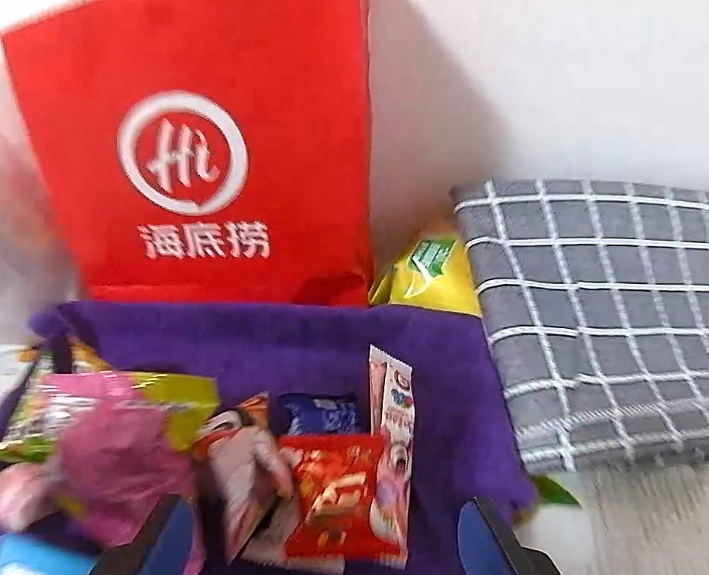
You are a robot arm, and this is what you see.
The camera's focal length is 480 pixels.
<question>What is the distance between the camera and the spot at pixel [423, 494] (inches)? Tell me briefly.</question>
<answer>Looks like 9.7 inches.</answer>
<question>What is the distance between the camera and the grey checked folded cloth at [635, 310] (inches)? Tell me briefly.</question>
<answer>Looks like 12.6 inches.</answer>
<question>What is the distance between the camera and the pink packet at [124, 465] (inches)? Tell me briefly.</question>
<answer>Looks like 7.2 inches.</answer>
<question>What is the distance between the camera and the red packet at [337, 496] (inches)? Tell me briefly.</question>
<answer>Looks like 8.3 inches.</answer>
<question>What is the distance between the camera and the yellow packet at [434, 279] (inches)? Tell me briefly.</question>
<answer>Looks like 13.6 inches.</answer>
